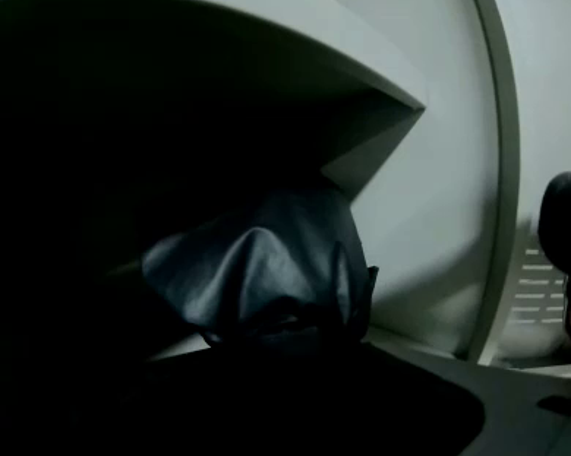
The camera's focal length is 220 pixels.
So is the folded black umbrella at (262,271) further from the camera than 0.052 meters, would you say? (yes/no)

Yes

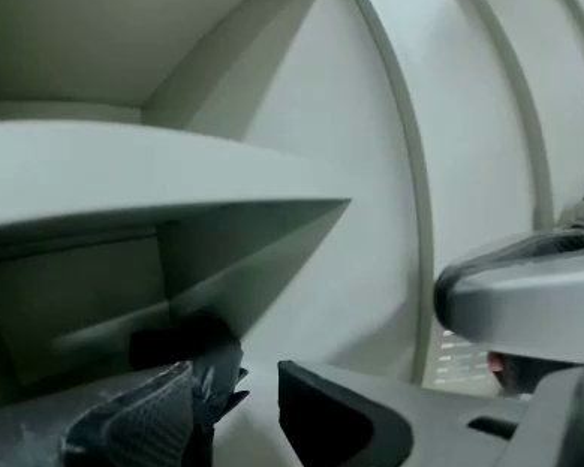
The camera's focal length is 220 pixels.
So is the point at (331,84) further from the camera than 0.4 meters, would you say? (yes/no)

No

